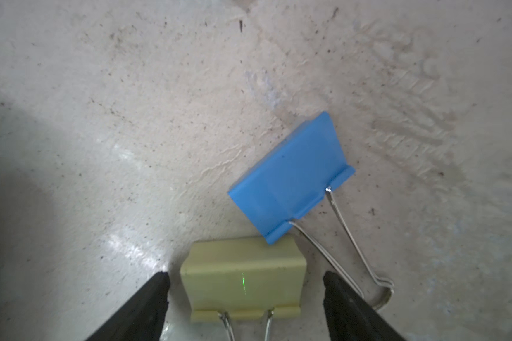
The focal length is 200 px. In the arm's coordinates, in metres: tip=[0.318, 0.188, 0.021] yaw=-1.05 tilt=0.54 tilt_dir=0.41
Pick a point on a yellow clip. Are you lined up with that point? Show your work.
Yellow clip: pixel (227, 264)
Spot straight below the gripper: (247, 286)
Error right in the image ≈ -0.010 m
Error up in the image ≈ 0.014 m
Image right, in the arm's axes = (cos(yaw), sin(yaw)) = (cos(-1.05), sin(-1.05)) = (0.498, -0.867)
Image up, in the arm's axes = (-sin(yaw), cos(yaw)) = (0.867, 0.498)
Move = error right * image right + error up * image up = -0.010 * (0.498, -0.867) + 0.014 * (0.867, 0.498) = (0.007, 0.016) m
Target = tip + move = (0.318, 0.188) + (0.007, 0.016) = (0.325, 0.204) m
Length of the move = sqrt(0.007^2 + 0.016^2) = 0.017 m
Lined up (within 0.02 m)? 0.017 < 0.02, so yes
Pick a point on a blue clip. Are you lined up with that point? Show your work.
Blue clip: pixel (291, 179)
Spot straight below the gripper: (247, 286)
Error right in the image ≈ 0.018 m
Error up in the image ≈ 0.047 m
Image right, in the arm's axes = (cos(yaw), sin(yaw)) = (cos(-1.05), sin(-1.05)) = (0.498, -0.867)
Image up, in the arm's axes = (-sin(yaw), cos(yaw)) = (0.867, 0.498)
Move = error right * image right + error up * image up = 0.018 * (0.498, -0.867) + 0.047 * (0.867, 0.498) = (0.050, 0.008) m
Target = tip + move = (0.318, 0.188) + (0.050, 0.008) = (0.368, 0.196) m
Length of the move = sqrt(0.050^2 + 0.008^2) = 0.051 m
Lined up (within 0.02 m)? 0.051 >= 0.02, so no
